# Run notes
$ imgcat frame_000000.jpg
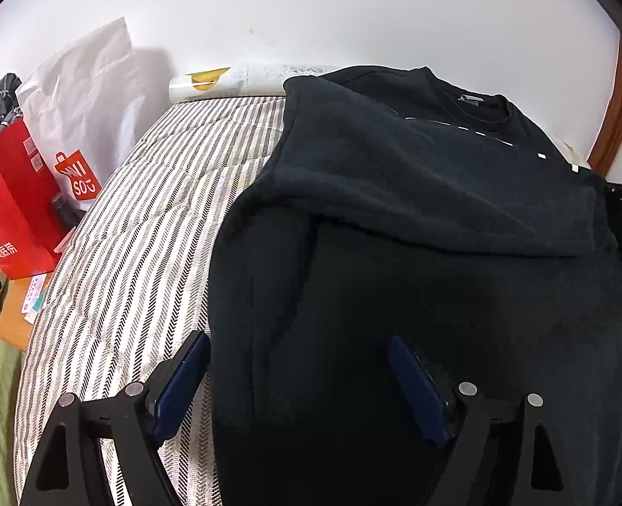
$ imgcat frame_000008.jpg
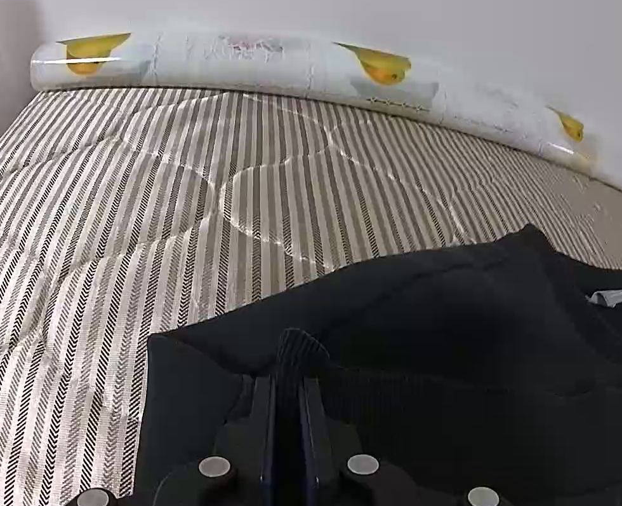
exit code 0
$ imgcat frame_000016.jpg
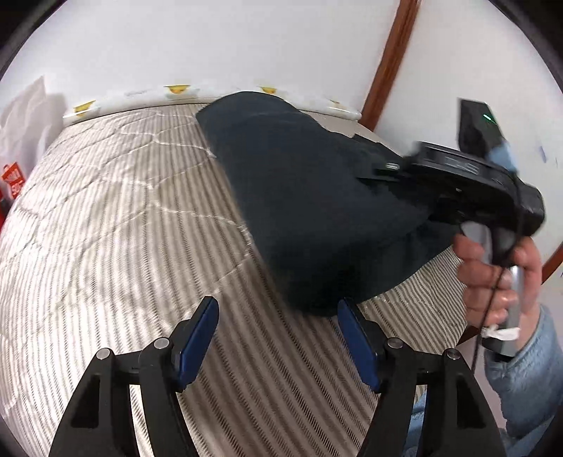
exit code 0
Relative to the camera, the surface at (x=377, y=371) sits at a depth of 2.4 inches.
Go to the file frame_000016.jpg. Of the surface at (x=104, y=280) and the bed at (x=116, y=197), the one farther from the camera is the bed at (x=116, y=197).
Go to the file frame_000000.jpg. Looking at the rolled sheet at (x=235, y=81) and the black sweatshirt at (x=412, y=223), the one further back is the rolled sheet.
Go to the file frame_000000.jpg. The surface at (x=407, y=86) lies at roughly 10.9 inches from the camera.
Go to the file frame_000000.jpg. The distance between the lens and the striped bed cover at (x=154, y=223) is 6.2 inches.
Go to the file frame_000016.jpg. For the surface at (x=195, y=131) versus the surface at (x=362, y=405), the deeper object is the surface at (x=195, y=131).
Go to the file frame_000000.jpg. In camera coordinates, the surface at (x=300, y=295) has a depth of 4.8 inches.
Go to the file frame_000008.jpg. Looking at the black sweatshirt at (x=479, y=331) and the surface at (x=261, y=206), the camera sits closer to the black sweatshirt at (x=479, y=331).
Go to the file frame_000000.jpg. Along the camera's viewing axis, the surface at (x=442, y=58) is 11.8 inches out.
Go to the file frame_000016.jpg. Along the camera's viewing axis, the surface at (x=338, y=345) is 5.1 inches out.
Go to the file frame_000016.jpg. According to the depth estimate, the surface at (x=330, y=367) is 4.7 inches from the camera.
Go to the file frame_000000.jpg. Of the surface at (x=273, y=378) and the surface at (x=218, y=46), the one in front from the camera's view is the surface at (x=273, y=378).
